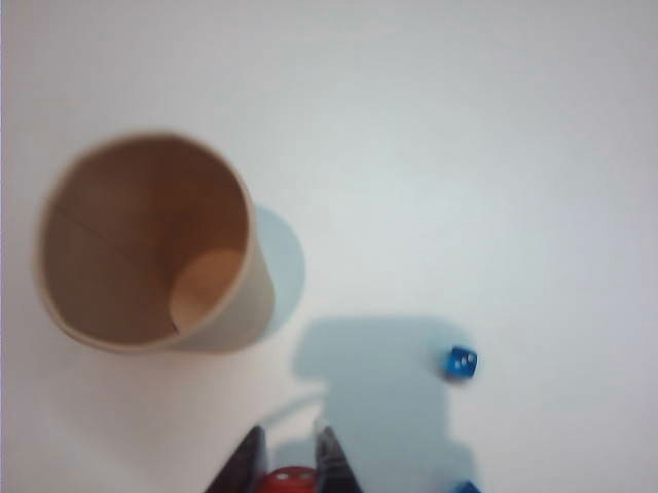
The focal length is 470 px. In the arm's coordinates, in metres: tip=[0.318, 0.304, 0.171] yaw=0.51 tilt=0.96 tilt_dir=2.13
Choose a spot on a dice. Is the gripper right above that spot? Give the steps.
Dice: at (463, 359)
Where the gripper would land: (338, 439)
Error right in the image ≈ 0.060 m
Error up in the image ≈ 0.036 m
Image right, in the arm's axes = (cos(yaw), sin(yaw)) = (cos(0.51), sin(0.51)) = (0.873, 0.488)
Image up, in the arm's axes = (-sin(yaw), cos(yaw)) = (-0.488, 0.873)
Move = error right × image right + error up × image up = 0.060 × (0.873, 0.488) + 0.036 × (-0.488, 0.873) = (0.035, 0.061) m
Target = tip + move = (0.318, 0.304) + (0.035, 0.061) = (0.353, 0.365) m
Length of the move = √(0.035² + 0.061²) = 0.070 m
Lined up (within 0.02 m)? 0.070 ≥ 0.02, so no
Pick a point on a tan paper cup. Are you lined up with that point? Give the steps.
Tan paper cup: at (151, 264)
Where the gripper would land: (338, 439)
Error right in the image ≈ -0.087 m
Error up in the image ≈ 0.075 m
Image right, in the arm's axes = (cos(yaw), sin(yaw)) = (cos(0.51), sin(0.51)) = (0.873, 0.488)
Image up, in the arm's axes = (-sin(yaw), cos(yaw)) = (-0.488, 0.873)
Move = error right × image right + error up × image up = -0.087 × (0.873, 0.488) + 0.075 × (-0.488, 0.873) = (-0.113, 0.023) m
Target = tip + move = (0.318, 0.304) + (-0.113, 0.023) = (0.205, 0.327) m
Length of the move = √((-0.113)² + 0.023²) = 0.115 m
Lined up (within 0.02 m)? 0.115 ≥ 0.02, so no
